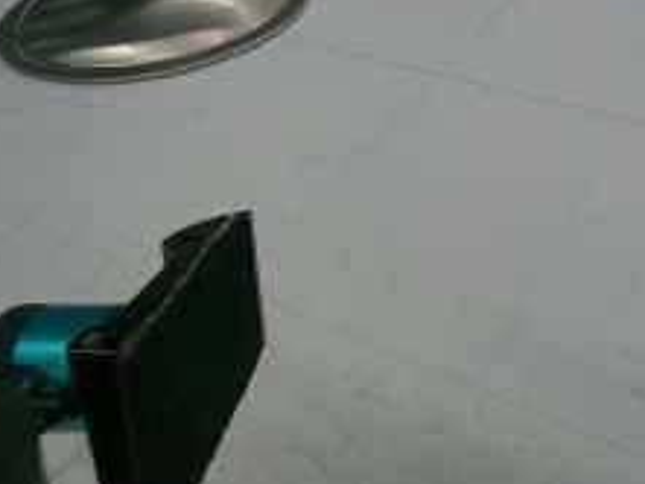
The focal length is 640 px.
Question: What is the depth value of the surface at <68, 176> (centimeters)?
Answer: 23.3

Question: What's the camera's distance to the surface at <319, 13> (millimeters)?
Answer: 305

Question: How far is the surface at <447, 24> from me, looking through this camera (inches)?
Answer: 11.0

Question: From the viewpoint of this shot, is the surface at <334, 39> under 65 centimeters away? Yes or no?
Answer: yes

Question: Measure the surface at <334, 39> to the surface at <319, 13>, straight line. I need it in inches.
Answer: 1.2

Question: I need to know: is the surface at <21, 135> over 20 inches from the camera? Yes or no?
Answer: no

